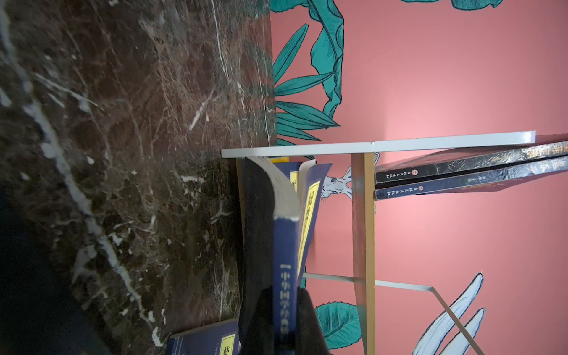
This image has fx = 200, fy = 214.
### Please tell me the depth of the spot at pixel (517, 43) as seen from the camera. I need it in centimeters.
Depth: 46.2 cm.

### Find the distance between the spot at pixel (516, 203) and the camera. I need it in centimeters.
Depth: 50.5 cm.

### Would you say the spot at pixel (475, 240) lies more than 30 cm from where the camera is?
yes

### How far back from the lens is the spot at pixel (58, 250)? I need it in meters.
Close to 0.116 m.

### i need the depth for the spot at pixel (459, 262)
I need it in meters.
I'd estimate 0.548 m.

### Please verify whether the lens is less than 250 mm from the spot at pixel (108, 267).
yes

